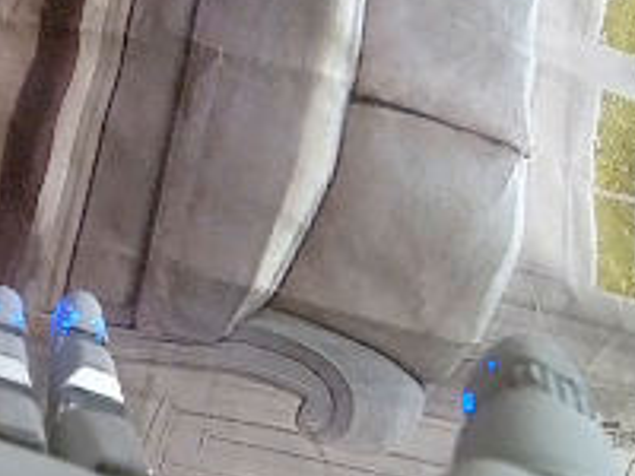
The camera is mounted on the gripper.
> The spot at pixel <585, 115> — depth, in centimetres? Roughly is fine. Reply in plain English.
The depth of the spot at pixel <585, 115> is 65 cm.
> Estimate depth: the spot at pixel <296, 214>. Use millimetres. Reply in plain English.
The spot at pixel <296, 214> is at a depth of 528 mm.
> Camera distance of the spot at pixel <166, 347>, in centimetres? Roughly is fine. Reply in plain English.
The depth of the spot at pixel <166, 347> is 52 cm.
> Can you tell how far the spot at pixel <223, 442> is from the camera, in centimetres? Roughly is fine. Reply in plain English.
Looking through the camera, the spot at pixel <223, 442> is about 57 cm away.
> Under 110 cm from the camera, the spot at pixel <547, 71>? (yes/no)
yes
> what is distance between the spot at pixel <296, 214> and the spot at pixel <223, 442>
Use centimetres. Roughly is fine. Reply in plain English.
The estimated distance from the spot at pixel <223, 442> to the spot at pixel <296, 214> is 18 cm.
